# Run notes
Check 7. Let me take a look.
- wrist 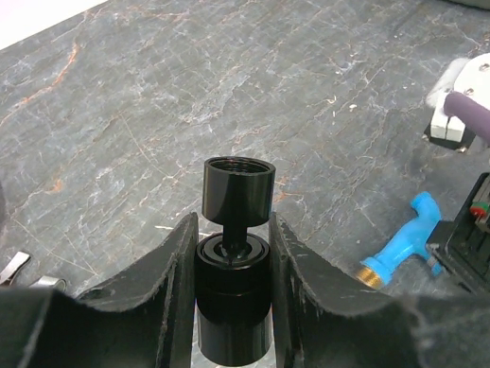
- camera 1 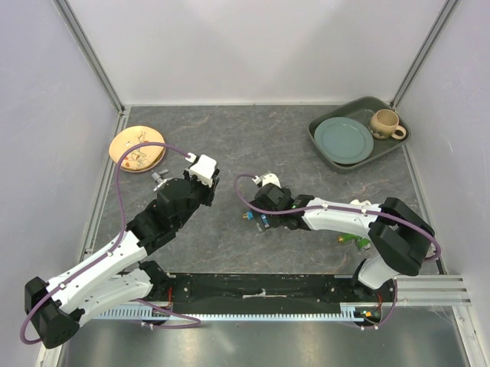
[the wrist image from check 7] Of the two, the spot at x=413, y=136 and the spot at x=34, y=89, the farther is the spot at x=34, y=89.
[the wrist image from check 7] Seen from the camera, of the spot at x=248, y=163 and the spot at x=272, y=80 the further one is the spot at x=272, y=80.
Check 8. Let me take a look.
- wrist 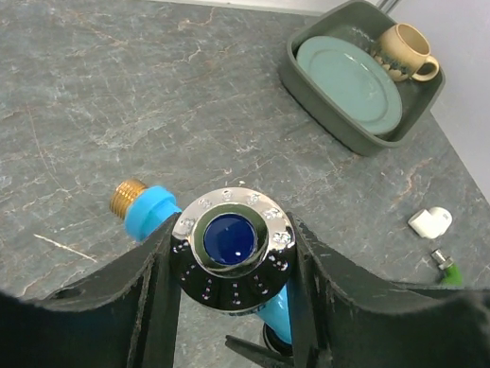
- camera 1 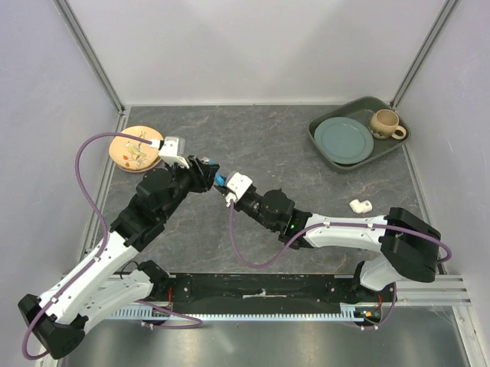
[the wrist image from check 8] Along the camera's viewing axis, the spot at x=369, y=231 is 56 cm out.
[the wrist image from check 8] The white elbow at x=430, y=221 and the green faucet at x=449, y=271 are 8 cm apart.
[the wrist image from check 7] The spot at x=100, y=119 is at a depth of 45 cm.
